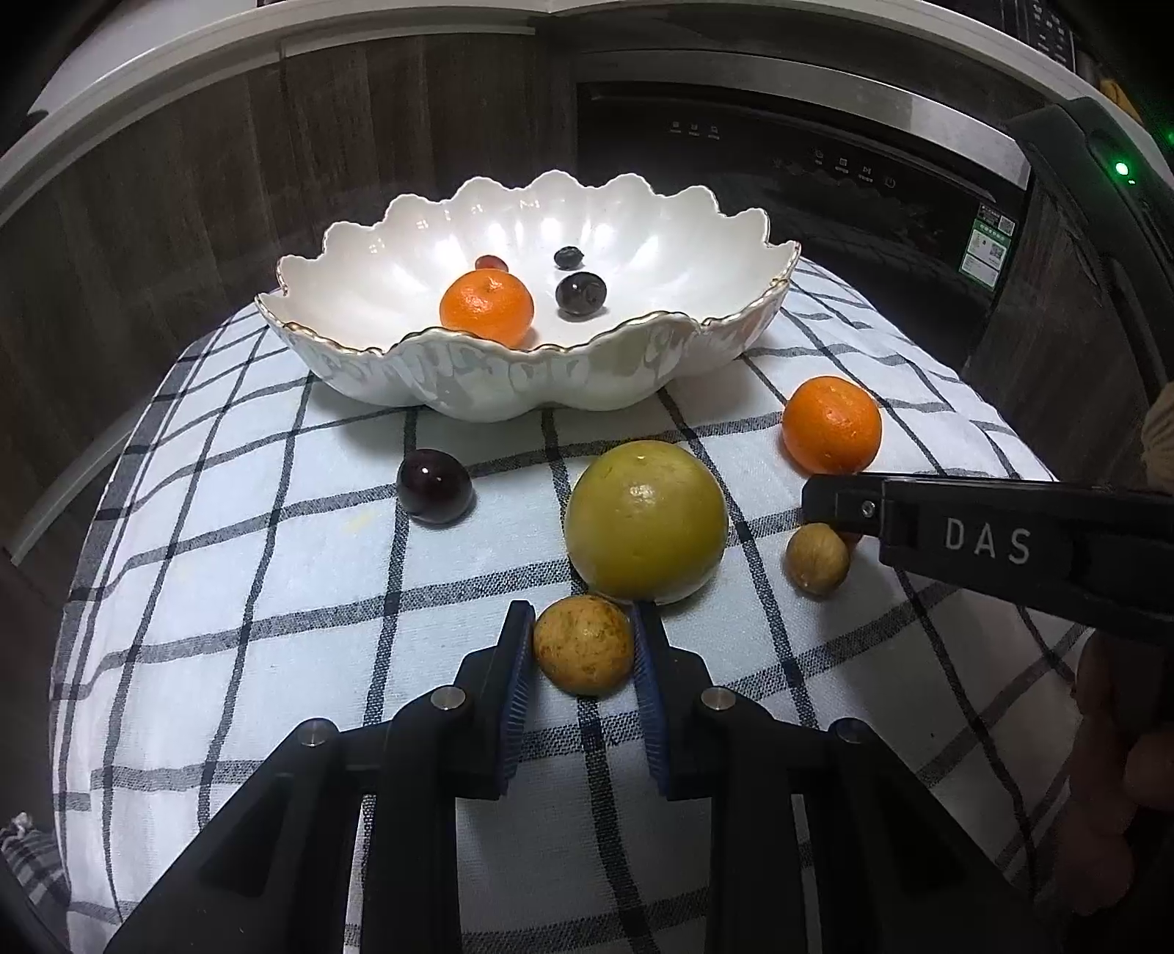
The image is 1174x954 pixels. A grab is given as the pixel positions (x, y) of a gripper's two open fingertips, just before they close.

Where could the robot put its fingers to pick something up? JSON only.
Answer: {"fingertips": [[378, 517], [498, 476]]}

